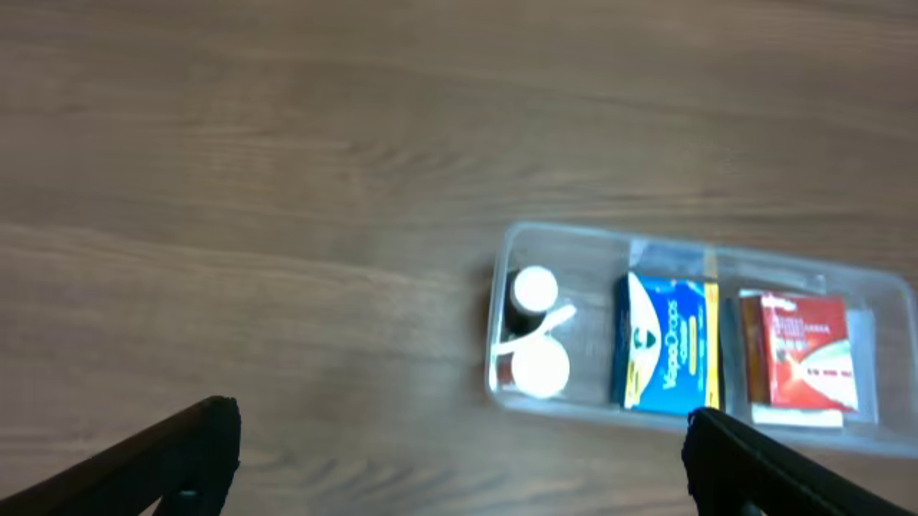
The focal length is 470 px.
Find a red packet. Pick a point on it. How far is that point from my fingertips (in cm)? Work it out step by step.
Where the fingertips would meet: at (455, 423), depth ~ 9.5 cm
Red packet: at (805, 324), depth ~ 35.9 cm
Ahead = object depth - fingertip depth = 35.9 - 9.5 = 26.4 cm
Right of the fingertips ~ 27.0 cm
Down from the fingertips ~ 1.8 cm
Straight-line distance = sqrt(ahead**2 + right**2 + down**2) = sqrt(26.4**2 + 27.0**2 + 1.8**2) = 37.8 cm
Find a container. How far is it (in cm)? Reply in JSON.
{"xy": [588, 257], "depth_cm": 38.4}
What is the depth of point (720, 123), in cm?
49.1
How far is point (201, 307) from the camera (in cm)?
39.7
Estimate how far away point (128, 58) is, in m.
0.451
